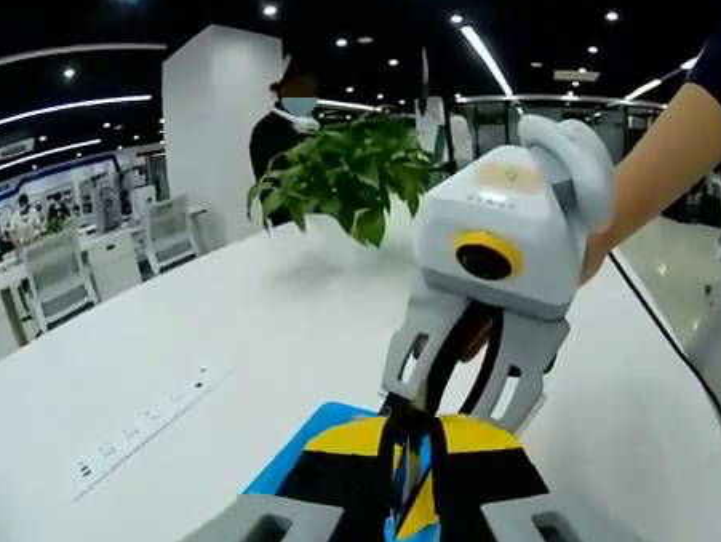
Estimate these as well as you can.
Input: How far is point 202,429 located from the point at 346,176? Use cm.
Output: 48 cm
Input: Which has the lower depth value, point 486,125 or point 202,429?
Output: Point 202,429
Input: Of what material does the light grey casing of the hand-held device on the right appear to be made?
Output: It appears to be plastic.
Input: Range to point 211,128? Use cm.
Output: 274 cm
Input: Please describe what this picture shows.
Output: A wide-angle view shows two grippers with their tips close together over a white table, with a leafy green plant, a person wearing a face mask and an office-like room in the background.
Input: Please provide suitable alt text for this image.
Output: Two grippers meet above a white table in a brightly lit workspace.
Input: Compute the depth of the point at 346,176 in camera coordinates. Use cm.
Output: 61 cm
